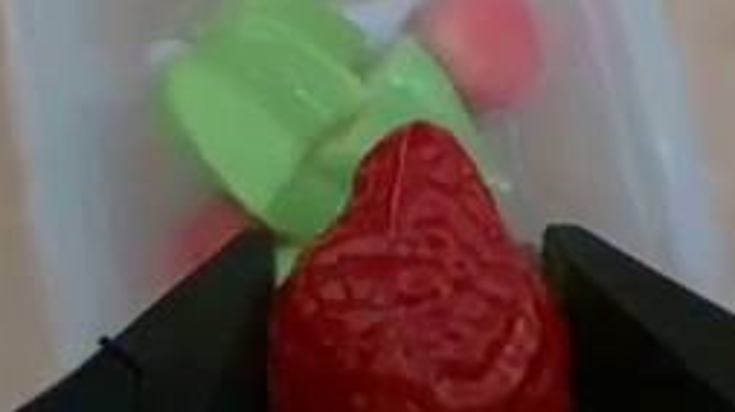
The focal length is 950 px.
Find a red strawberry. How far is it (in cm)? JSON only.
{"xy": [419, 381], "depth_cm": 8.3}
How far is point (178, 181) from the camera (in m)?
0.227
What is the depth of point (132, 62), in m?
0.230
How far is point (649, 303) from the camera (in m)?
0.083
